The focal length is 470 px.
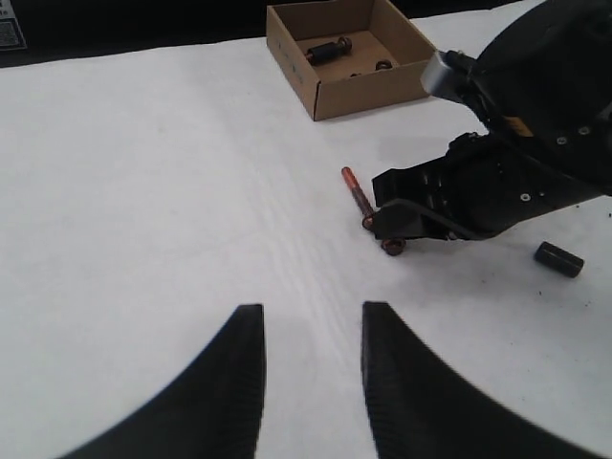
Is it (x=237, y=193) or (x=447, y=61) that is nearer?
(x=447, y=61)

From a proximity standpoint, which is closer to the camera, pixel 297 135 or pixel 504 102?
pixel 504 102

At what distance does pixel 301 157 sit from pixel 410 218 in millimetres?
161

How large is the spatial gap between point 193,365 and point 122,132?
41.5cm

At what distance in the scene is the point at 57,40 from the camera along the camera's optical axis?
0.516 meters

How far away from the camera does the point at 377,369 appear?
0.325 ft

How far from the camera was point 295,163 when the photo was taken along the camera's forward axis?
451mm

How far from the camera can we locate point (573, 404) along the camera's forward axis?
0.325m

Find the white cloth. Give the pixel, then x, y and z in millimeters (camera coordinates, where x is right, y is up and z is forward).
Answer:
(143, 190), at (-141, 16, 412)

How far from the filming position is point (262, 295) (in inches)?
14.06

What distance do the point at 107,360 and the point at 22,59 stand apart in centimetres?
37.8

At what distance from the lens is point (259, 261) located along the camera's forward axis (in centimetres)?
37.6

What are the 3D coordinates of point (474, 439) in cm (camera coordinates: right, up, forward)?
(2.2, -3.0, 6.3)

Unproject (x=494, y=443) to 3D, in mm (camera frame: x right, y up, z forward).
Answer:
(24, -30, 61)

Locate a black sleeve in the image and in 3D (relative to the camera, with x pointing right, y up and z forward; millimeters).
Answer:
[558, 258], at (206, -41, 389)

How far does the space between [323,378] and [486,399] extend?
0.854 ft

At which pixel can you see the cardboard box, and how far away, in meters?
(355, 94), 0.484 meters

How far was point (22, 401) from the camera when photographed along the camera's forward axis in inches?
11.57

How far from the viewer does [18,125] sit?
0.451 m

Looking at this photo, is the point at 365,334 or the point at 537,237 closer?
the point at 365,334
